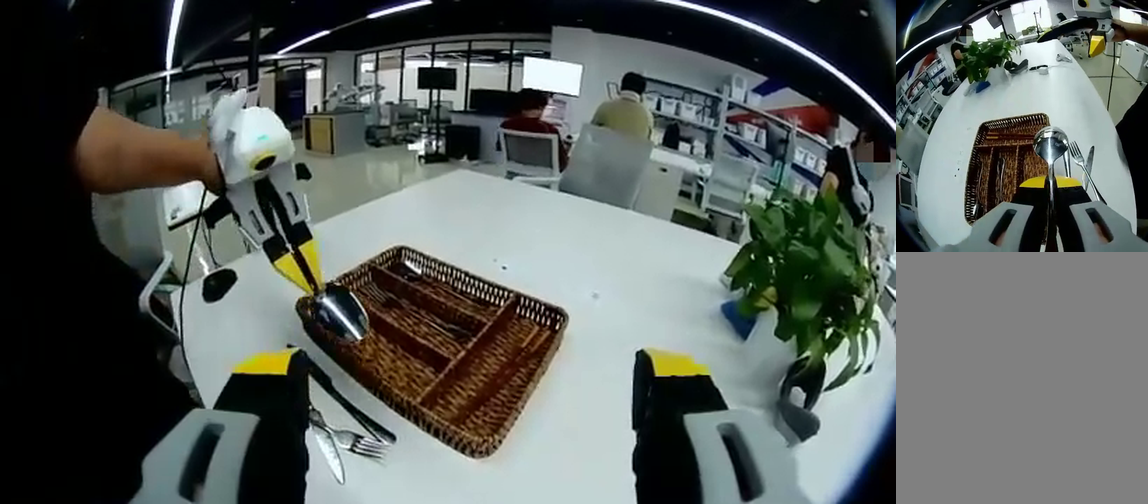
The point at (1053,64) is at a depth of 63.2 centimetres.
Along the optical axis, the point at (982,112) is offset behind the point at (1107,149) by 30.2 centimetres.
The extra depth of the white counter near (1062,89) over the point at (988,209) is 22.6 centimetres.
